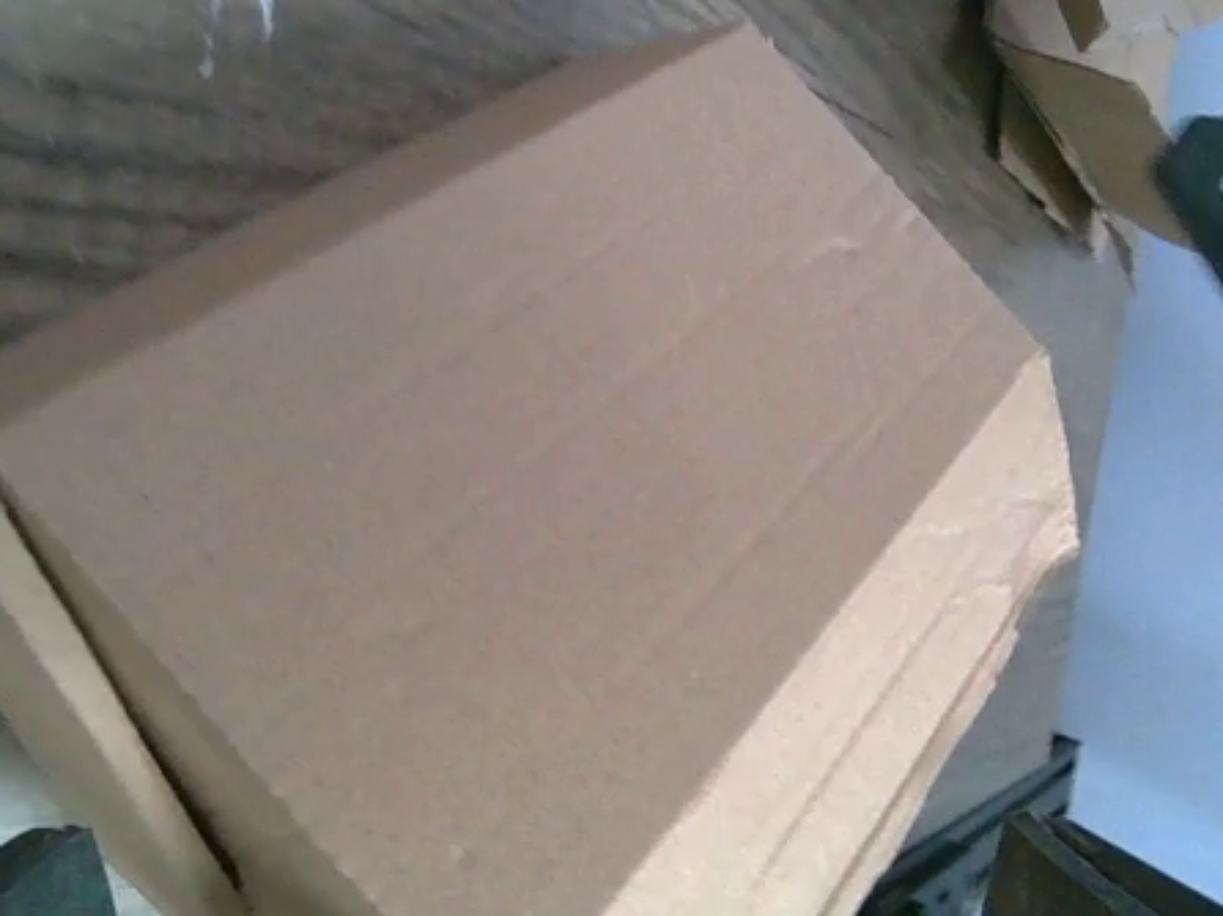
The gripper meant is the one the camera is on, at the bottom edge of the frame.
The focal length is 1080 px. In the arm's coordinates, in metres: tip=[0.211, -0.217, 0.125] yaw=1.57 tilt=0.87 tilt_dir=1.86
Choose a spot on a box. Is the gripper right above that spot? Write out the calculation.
Box: pixel (497, 577)
Spot straight below the gripper: (283, 753)
Offset right in the picture ≈ 0.034 m
Offset up in the picture ≈ 0.013 m
Picture right, in the arm's axes = (cos(yaw), sin(yaw)) = (cos(1.57), sin(1.57)) = (0.001, 1.000)
Picture up, in the arm's axes = (-sin(yaw), cos(yaw)) = (-1.000, 0.001)
Move = offset right * picture right + offset up * picture up = 0.034 * (0.001, 1.000) + 0.013 * (-1.000, 0.001) = (-0.013, 0.034) m
New position = tip + move = (0.211, -0.217) + (-0.013, 0.034) = (0.198, -0.183) m
Length of the move = sqrt((-0.013)^2 + 0.034^2) = 0.036 m
Lined up (within 0.02 m)? 0.036 >= 0.02, so no
